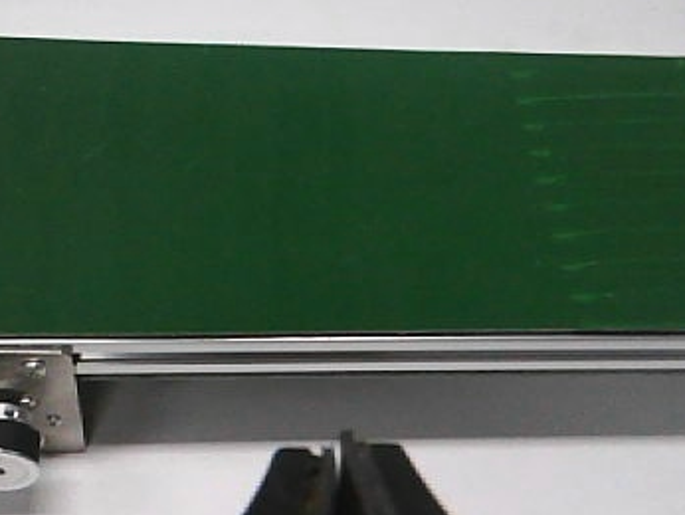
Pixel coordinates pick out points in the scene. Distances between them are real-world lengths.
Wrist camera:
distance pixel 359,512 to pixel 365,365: 23.1cm
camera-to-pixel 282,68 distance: 40.5cm
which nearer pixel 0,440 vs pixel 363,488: pixel 363,488
